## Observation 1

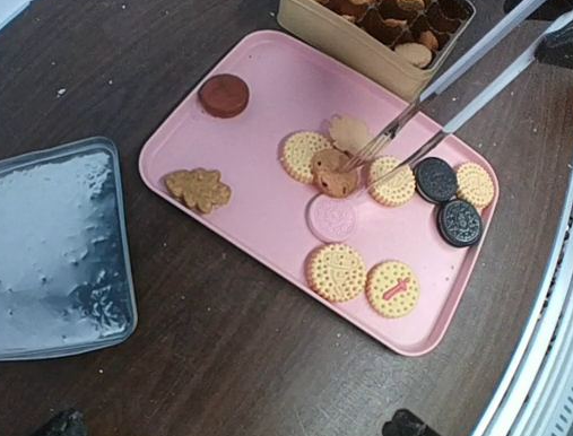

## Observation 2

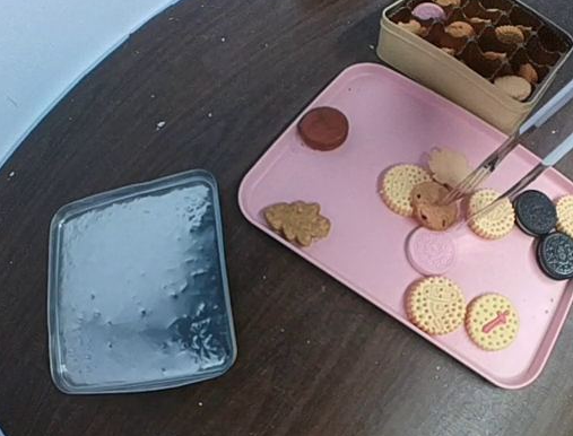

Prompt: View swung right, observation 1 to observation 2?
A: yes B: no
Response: B

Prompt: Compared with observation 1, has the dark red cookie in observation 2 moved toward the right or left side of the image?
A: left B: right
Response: B

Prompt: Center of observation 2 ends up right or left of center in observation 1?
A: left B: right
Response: A

